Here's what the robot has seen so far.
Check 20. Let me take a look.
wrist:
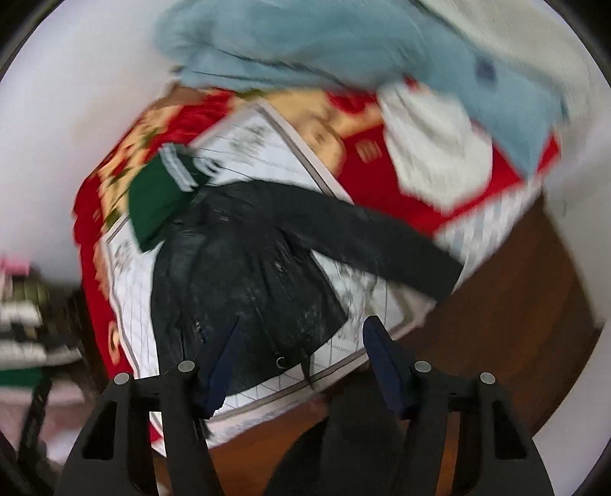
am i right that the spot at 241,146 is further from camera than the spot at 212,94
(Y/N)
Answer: N.
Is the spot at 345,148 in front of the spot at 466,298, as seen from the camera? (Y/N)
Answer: Y.
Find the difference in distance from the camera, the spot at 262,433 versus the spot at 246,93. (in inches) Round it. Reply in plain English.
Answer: The extra depth of the spot at 262,433 over the spot at 246,93 is 9 inches.
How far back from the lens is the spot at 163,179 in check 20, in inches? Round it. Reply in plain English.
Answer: The estimated depth of the spot at 163,179 in check 20 from the camera is 25 inches.
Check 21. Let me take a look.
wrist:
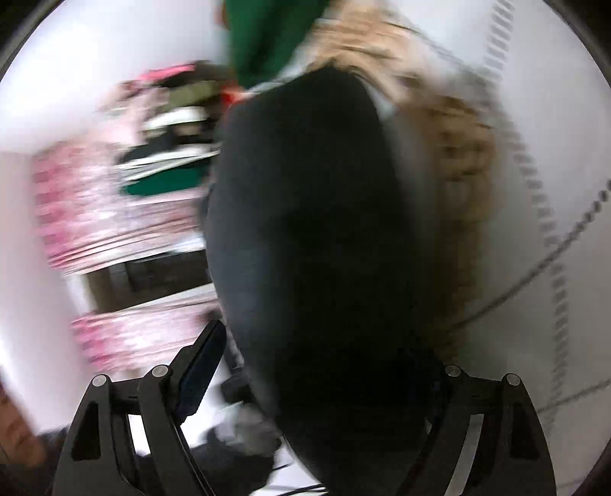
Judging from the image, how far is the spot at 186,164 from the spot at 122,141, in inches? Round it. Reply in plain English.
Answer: Measured in 3D, the distance from the spot at 186,164 to the spot at 122,141 is 23 inches.
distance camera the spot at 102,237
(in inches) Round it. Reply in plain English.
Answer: The depth of the spot at 102,237 is 66 inches.
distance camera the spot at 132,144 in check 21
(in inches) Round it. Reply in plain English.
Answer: The estimated depth of the spot at 132,144 in check 21 from the camera is 46 inches.
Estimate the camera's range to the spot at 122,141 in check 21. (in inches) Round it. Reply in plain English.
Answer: The spot at 122,141 in check 21 has a depth from the camera of 46 inches.
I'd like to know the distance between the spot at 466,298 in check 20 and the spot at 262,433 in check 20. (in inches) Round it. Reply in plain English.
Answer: The spot at 466,298 in check 20 and the spot at 262,433 in check 20 are 47 inches apart.
